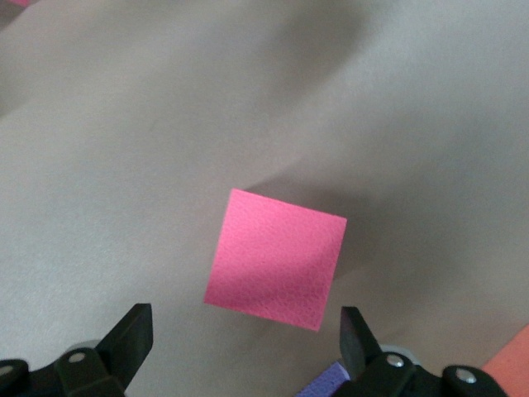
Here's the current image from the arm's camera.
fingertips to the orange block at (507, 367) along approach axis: 2 inches.
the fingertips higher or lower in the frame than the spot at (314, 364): Higher.
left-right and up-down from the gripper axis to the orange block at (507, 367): Right: 7 inches / down: 2 inches.
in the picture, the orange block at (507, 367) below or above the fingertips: Below.
